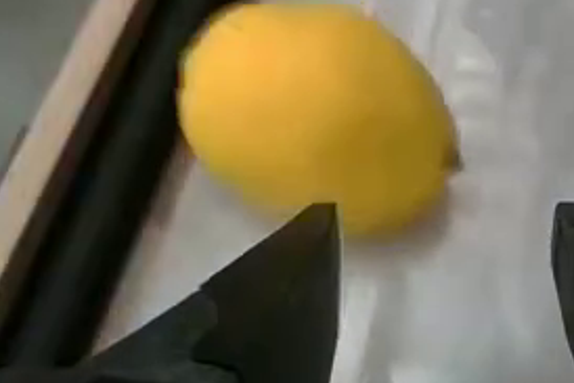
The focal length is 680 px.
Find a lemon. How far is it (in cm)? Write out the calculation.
Location: (317, 118)
Edges: (178, 113), (454, 126)
Span in pixels = √((454 - 178)² + (126 - 113)²) = 276 px
Actual span ≈ 6.2 cm
Depth = focal length × actual span / span in pixels = 680 × 6.2 / 276 = 15.3 cm
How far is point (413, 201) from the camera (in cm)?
14.7
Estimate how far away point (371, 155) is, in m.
0.14
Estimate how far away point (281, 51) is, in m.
0.14
